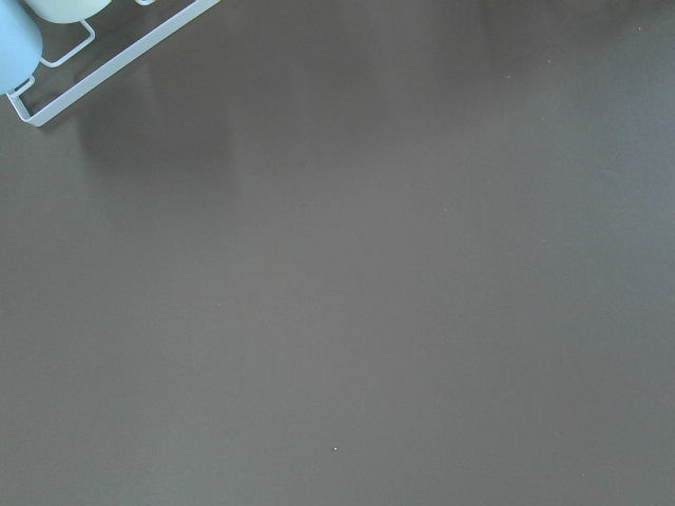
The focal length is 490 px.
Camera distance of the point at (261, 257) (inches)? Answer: Approximately 14.7 in
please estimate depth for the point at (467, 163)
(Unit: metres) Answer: Approximately 0.361 m
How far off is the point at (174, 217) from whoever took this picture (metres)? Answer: Approximately 0.382 m
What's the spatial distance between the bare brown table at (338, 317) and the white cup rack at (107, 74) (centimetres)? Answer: Approximately 26.7 cm
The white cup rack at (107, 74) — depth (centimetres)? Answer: Approximately 39.1 cm
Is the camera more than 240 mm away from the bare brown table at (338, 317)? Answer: Yes
